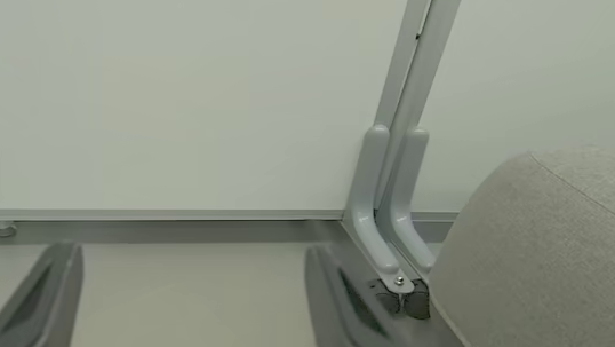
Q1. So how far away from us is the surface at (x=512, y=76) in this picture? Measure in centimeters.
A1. Around 98.6 centimeters.

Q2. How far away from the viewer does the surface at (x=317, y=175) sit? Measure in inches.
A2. Somewhere near 37.7 inches.

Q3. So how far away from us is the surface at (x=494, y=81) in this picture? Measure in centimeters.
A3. Maybe 98.0 centimeters.

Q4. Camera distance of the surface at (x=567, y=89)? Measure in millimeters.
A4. Its depth is about 1036 millimeters.

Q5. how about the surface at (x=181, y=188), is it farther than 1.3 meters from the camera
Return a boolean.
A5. False

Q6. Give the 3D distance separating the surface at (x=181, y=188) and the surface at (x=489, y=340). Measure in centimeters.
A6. About 48.1 centimeters, straight-line.

